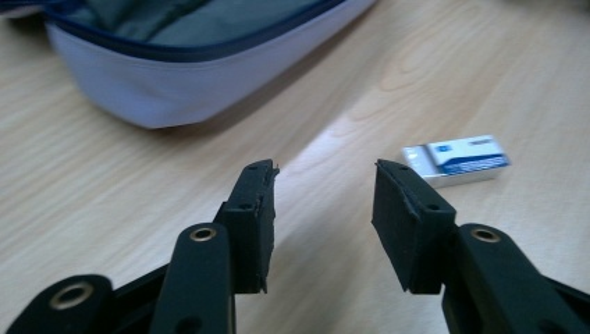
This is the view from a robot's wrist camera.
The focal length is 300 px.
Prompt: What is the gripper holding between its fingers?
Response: The gripper is not holding anything; its black fingers are open and empty.

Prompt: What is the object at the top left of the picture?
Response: It looks like a soft fabric case or pouch with a light purple-grey side and a dark trim.

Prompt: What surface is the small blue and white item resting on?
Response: A light wood-grain tabletop.

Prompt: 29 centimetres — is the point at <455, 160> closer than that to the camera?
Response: yes

